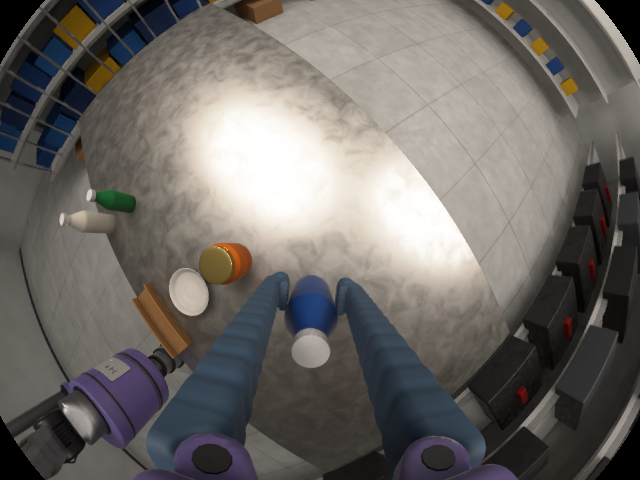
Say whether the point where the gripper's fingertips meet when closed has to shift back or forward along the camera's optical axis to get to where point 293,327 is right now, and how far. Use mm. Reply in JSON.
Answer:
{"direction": "back", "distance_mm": 80}

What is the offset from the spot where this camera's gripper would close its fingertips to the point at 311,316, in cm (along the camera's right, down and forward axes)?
(0.2, 0.5, -8.0)

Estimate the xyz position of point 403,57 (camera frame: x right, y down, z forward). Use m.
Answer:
(0.743, -1.623, 1.383)

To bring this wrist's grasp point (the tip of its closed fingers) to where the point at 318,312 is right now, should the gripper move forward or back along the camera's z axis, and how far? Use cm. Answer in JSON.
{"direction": "back", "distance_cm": 7.2}

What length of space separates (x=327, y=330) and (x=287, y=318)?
0.051m

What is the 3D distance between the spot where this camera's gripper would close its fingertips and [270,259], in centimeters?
26.4

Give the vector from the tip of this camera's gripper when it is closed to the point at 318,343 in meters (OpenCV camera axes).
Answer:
(0.009, 0.015, -0.123)

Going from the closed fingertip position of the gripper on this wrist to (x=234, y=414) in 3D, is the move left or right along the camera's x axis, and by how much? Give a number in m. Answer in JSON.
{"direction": "left", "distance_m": 0.017}

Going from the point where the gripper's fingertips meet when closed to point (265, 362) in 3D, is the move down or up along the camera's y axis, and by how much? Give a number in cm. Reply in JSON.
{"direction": "down", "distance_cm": 26.4}

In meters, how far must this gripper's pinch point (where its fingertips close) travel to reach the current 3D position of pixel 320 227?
0.264

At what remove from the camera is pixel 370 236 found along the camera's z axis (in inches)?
21.32

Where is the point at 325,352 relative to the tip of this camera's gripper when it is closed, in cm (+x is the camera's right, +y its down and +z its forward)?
(1.5, 2.4, -12.3)

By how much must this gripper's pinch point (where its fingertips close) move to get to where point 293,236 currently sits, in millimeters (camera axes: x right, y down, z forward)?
(-55, -81, 241)

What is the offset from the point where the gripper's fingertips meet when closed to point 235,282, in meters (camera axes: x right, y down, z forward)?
(-0.206, 0.037, 0.234)

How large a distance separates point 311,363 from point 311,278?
18.6cm

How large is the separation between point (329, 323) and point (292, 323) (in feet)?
0.129

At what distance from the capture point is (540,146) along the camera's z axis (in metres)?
1.436

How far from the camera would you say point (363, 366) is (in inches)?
5.00

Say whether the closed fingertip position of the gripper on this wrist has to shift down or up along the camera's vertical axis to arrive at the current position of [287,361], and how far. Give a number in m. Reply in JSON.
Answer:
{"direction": "down", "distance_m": 0.257}

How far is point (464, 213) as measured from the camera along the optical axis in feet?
4.515
